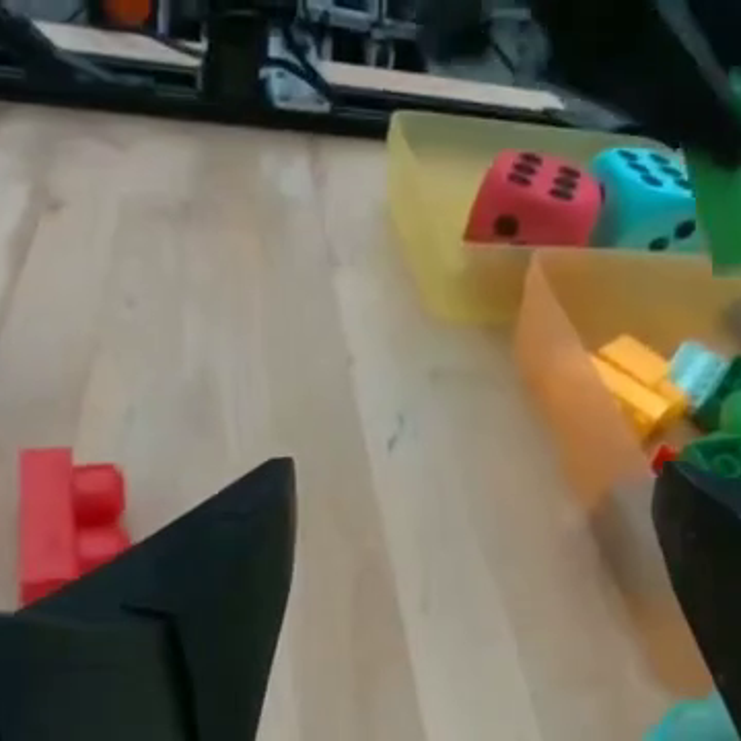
### Viewing the camera frame correctly, on which side of the gripper is the cyan die near (645, 196), left or right?
A. right
B. left
A. right

### Is the horizontal gap from the cyan die near (645, 196) to the right edge bigger than half the image width?
A. yes
B. no
B. no

